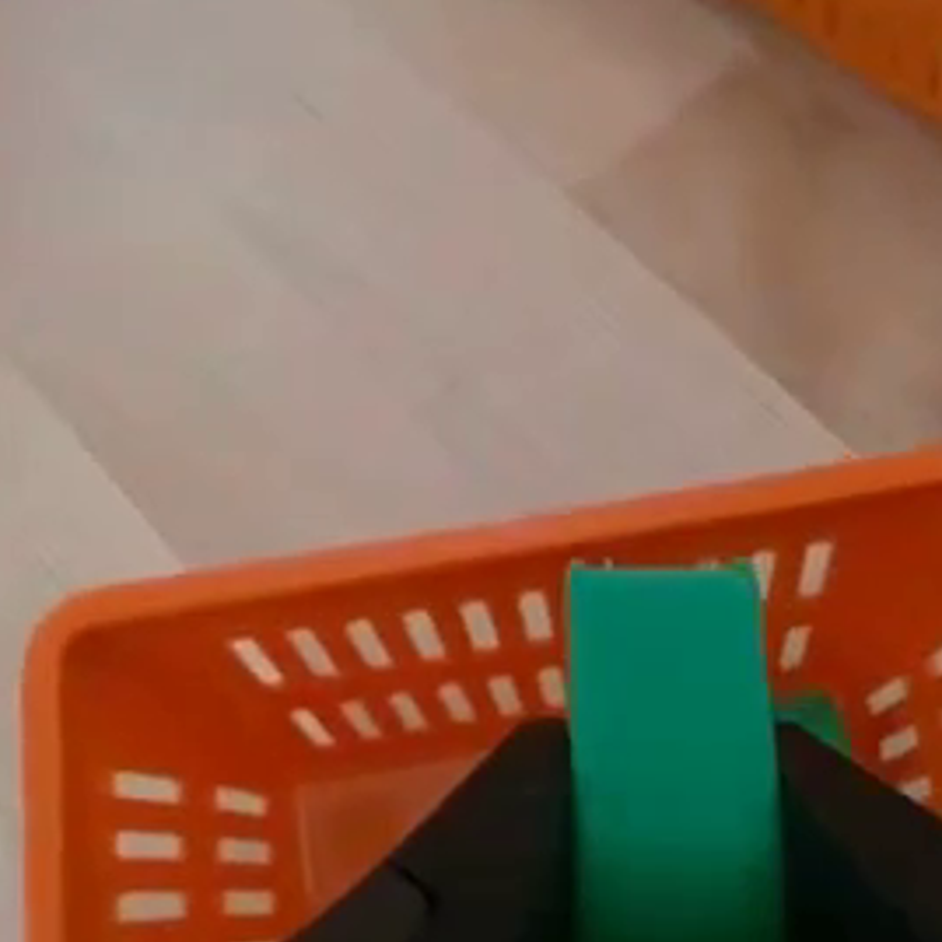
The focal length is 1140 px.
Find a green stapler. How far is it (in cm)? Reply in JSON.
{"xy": [674, 768], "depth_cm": 9.2}
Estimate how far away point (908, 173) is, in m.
0.201
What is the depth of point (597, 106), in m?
0.208
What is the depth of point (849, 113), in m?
0.205
